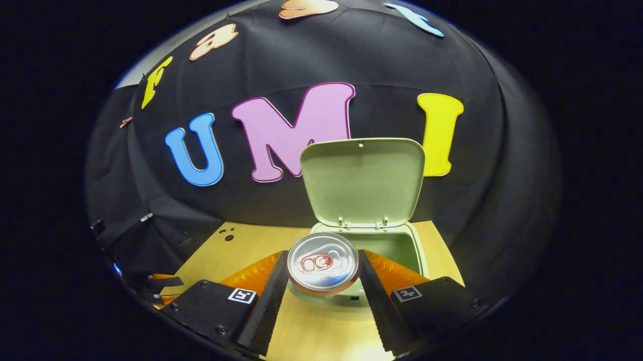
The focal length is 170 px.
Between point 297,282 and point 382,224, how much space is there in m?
0.233

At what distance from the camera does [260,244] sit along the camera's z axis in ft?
2.043

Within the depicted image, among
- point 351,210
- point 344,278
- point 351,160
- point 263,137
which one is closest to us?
point 344,278

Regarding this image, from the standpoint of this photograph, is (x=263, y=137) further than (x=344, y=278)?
Yes

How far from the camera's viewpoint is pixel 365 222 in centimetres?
29.6

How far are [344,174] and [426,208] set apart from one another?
469 millimetres

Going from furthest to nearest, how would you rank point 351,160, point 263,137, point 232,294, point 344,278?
1. point 263,137
2. point 351,160
3. point 344,278
4. point 232,294

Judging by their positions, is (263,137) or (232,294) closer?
(232,294)

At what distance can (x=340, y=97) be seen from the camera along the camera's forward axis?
34.1cm

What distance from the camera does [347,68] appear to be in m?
0.298

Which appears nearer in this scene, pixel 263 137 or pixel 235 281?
pixel 235 281

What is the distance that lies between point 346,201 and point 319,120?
25.1 cm

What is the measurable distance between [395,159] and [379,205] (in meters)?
0.098

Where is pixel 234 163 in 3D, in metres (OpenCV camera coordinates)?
(-0.296, -0.086, 0.484)

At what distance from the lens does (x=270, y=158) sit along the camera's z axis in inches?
18.11

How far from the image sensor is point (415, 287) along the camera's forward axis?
0.060 m

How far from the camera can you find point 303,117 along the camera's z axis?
380 millimetres

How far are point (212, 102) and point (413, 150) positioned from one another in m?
0.561

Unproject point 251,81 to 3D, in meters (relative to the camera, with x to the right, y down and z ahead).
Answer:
(-0.199, -0.335, 0.330)

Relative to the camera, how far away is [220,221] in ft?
2.583

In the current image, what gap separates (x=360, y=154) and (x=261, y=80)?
372 millimetres

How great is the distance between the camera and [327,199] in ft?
0.933

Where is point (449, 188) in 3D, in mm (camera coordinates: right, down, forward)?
(461, 10, 447)
